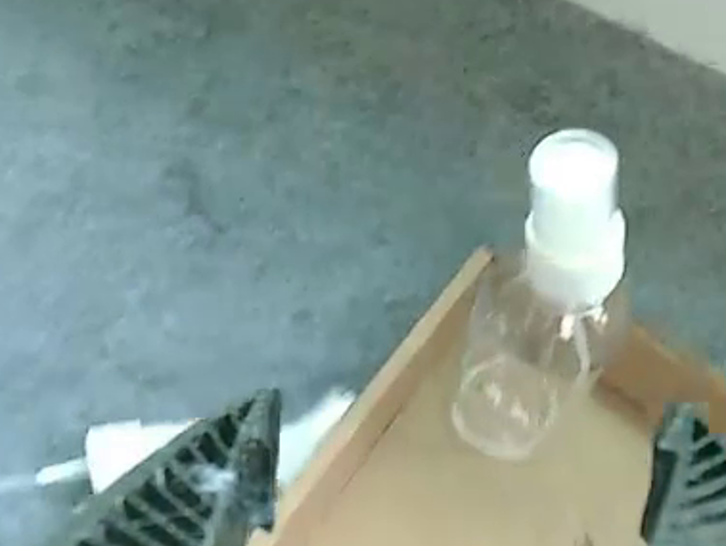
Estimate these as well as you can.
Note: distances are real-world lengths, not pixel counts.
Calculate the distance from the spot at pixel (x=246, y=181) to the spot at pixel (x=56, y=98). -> 3.7 inches
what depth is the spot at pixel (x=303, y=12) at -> Close to 15.5 inches.
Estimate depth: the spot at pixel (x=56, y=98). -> 14.5 inches from the camera.
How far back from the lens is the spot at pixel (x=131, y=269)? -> I'd say 13.0 inches.
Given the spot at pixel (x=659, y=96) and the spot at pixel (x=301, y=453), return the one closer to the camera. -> It looks like the spot at pixel (x=301, y=453) is nearer.
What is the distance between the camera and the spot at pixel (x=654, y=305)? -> It's roughly 12.9 inches from the lens.
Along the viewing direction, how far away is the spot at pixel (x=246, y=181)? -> The depth is 13.8 inches.
